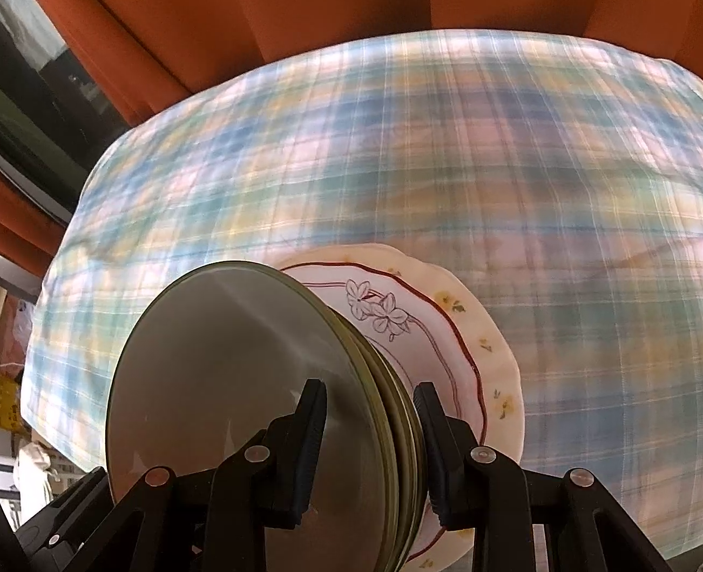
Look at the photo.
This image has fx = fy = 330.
### the depth at the surface at (230,433)?
(A) 4.8 in
(B) 2.5 in
(C) 1.3 in
(D) 0.7 in
(A) 4.8 in

### dist the surface at (535,486) to the surface at (379,255)?
(A) 24.8 in
(B) 5.9 in
(C) 12.1 in
(B) 5.9 in

### Of the surface at (260,41) and the surface at (379,255), is the latter farther from the camera?
(A) Yes
(B) No
(B) No

### What distance separates the surface at (181,48) from the camera?
(A) 15.1 in
(B) 22.3 in
(C) 49.1 in
(D) 33.1 in
(A) 15.1 in

### When you look at this picture and think about how far things are from the camera, which would you say is nearer, the surface at (587,432) or the surface at (549,292)?
(A) the surface at (549,292)
(B) the surface at (587,432)
(B) the surface at (587,432)

### So how far away from us is the surface at (535,486) in this picture?
(A) 2.5 in
(B) 3.9 in
(C) 1.0 in
(D) 1.6 in
(A) 2.5 in

### Judging from the image, how far is the surface at (549,292) from the surface at (587,432)?
(A) 3.9 in
(B) 1.9 in
(A) 3.9 in

